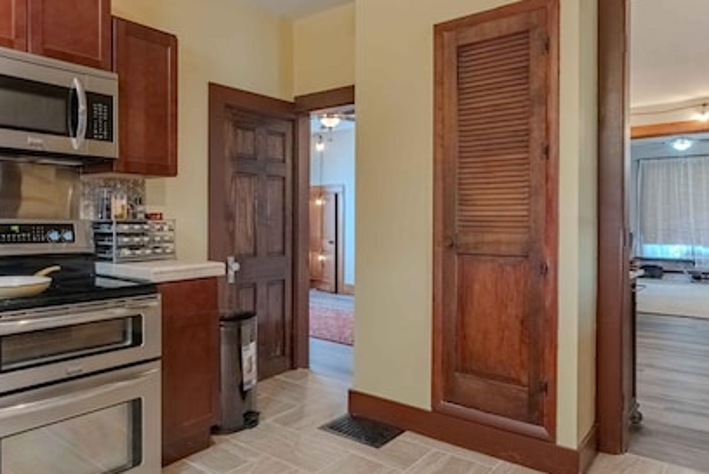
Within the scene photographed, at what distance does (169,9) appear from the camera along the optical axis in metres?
3.24

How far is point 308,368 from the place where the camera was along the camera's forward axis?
172 inches

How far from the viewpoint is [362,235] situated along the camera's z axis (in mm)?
3387

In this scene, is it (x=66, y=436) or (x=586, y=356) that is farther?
(x=586, y=356)

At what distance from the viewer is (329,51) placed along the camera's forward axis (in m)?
4.03

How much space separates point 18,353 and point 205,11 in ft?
8.63

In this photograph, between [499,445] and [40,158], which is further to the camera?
[499,445]

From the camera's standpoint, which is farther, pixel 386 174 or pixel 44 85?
pixel 386 174

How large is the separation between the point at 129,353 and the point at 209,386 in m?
0.66

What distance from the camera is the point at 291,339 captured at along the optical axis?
4316 mm

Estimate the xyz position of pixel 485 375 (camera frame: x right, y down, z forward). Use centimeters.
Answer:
(70, 75, 291)

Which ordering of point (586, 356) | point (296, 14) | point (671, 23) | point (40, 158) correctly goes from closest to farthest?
1. point (40, 158)
2. point (586, 356)
3. point (296, 14)
4. point (671, 23)

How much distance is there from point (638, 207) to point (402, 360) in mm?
10517

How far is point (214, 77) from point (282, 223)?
50.9 inches

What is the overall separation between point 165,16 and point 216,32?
1.39 feet

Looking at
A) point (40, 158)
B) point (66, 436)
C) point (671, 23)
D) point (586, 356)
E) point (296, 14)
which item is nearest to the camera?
point (66, 436)

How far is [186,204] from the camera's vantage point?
3.36m

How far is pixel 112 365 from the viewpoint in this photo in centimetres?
209

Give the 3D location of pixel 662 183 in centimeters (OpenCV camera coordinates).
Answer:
(641, -114, 1163)

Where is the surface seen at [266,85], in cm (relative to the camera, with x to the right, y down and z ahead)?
(-70, -119, 398)

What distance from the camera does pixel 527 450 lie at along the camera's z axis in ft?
9.00

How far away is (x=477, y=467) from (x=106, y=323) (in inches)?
76.5

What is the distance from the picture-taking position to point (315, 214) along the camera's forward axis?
9.35m
